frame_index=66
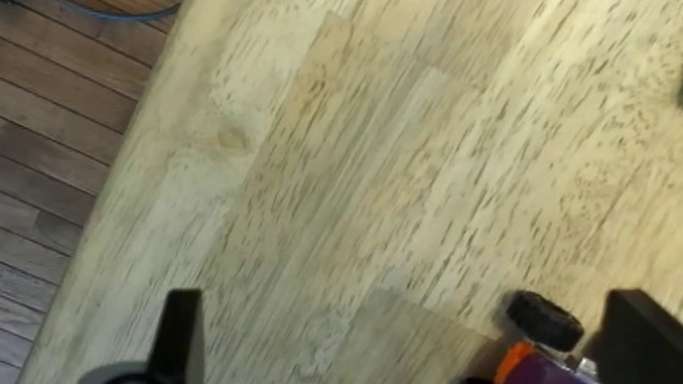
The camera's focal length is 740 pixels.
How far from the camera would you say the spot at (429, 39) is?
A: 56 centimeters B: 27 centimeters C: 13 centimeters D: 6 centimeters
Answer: B
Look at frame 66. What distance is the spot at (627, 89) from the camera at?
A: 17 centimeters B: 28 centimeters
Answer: B
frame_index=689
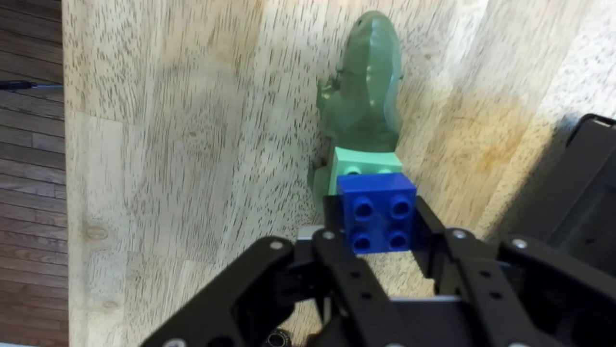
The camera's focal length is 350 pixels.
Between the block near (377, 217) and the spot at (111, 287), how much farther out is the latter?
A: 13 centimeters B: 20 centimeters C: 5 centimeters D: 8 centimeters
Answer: A
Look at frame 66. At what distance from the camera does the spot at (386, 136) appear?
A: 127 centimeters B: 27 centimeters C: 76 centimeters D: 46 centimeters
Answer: B
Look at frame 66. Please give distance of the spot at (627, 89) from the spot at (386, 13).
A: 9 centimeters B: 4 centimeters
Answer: A
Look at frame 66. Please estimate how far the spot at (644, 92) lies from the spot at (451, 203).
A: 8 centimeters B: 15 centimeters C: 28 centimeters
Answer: A
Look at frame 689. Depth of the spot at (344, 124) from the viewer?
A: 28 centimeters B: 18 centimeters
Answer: B
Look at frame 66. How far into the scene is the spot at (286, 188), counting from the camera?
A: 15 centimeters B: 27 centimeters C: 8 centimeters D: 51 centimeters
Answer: B
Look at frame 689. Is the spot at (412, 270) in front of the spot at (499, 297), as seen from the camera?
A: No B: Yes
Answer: A
